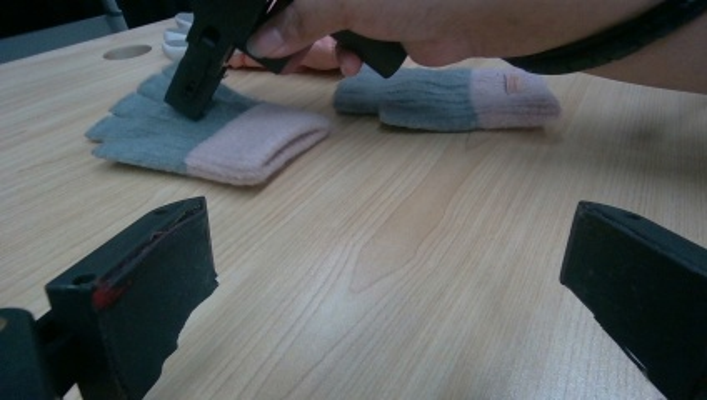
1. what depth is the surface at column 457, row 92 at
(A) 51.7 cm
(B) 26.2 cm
B
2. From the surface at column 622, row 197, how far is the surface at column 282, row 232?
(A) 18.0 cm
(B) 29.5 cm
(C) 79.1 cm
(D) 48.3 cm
A
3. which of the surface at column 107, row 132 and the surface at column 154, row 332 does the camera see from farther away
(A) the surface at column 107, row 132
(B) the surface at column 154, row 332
A
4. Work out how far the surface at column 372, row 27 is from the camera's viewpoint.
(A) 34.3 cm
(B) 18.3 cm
B
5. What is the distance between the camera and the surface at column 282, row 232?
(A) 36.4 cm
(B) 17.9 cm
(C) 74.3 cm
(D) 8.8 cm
B
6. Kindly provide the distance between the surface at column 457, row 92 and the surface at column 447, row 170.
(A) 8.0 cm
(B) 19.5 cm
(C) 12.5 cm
A
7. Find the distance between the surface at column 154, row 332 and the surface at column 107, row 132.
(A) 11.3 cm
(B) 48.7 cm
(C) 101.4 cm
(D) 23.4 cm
D
